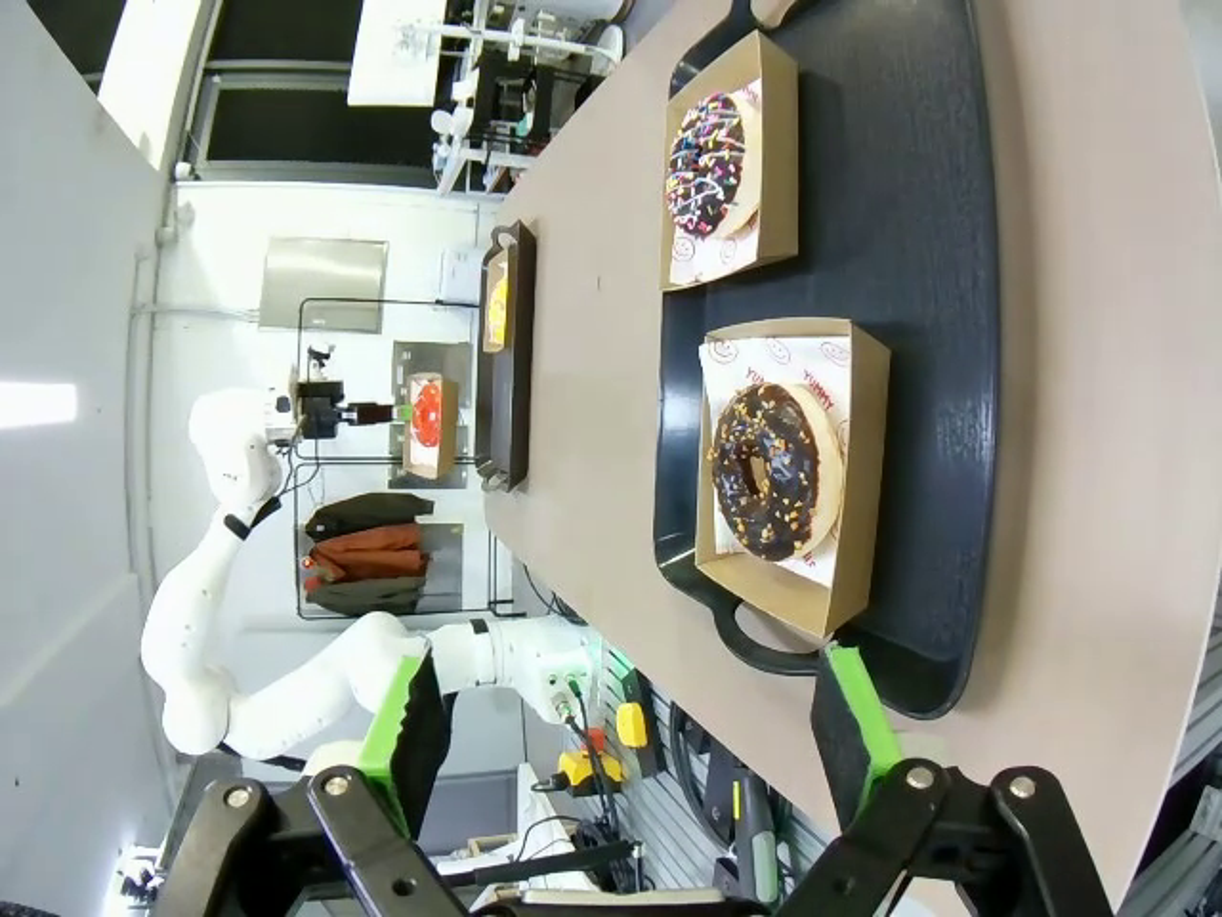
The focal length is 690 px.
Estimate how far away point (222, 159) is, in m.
3.675
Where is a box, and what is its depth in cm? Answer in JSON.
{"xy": [808, 606], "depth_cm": 33.4}
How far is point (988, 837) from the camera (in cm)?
8.3
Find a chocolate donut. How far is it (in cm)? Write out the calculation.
Location: (774, 457)
Edge pixels: (754, 386), (799, 552)
Size in the image = √((799 − 754)² + (552 − 386)²) = 172 px
Real size ≈ 9.0 cm
Depth = focal length × real size ÷ size in the image = 690 × 9.0 ÷ 172 = 36.1 cm
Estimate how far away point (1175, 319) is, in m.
0.173
